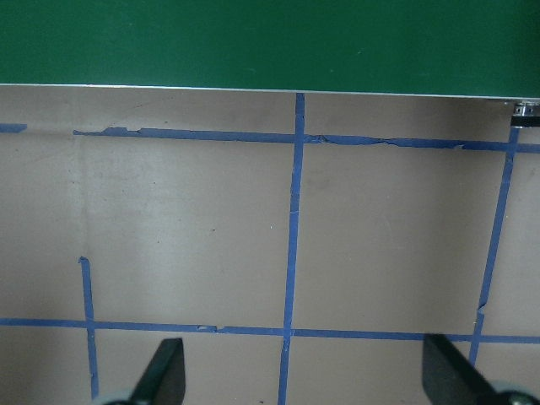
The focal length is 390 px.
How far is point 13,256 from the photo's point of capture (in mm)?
474

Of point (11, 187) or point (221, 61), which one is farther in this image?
point (11, 187)

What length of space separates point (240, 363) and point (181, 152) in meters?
0.279

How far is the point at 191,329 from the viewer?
0.496 m

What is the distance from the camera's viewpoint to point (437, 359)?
132 millimetres

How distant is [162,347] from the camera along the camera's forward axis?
136mm

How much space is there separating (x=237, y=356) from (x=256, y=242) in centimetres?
15.7

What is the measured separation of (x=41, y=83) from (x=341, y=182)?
315 millimetres

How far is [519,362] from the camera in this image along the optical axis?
50.7 centimetres

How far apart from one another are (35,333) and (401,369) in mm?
473

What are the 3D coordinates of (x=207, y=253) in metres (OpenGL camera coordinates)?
(-0.078, -0.061, -0.472)

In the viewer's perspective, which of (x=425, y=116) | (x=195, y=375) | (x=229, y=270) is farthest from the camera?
(x=195, y=375)

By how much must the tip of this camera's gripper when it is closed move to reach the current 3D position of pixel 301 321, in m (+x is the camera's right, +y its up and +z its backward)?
(0.026, -0.092, -0.333)

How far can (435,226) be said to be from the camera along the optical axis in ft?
1.520

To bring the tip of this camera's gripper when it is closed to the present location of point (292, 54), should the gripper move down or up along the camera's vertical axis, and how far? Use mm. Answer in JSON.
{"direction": "up", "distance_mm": 189}

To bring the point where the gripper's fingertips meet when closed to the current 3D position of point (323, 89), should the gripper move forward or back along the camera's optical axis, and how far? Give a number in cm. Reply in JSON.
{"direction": "forward", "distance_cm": 19.0}

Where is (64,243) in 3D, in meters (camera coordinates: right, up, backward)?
(-0.248, -0.049, -0.469)

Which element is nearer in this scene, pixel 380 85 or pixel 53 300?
pixel 380 85

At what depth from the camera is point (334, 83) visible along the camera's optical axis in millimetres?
350

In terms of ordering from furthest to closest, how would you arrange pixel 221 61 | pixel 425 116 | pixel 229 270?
pixel 229 270
pixel 425 116
pixel 221 61

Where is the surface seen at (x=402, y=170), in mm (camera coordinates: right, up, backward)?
(148, 36, -447)

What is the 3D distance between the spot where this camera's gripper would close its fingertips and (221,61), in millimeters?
268

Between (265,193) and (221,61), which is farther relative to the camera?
(265,193)

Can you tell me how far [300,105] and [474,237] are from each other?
25.9 cm

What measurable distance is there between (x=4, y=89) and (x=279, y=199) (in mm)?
326

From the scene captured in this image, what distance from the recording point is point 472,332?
0.497m

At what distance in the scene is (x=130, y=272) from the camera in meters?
0.478
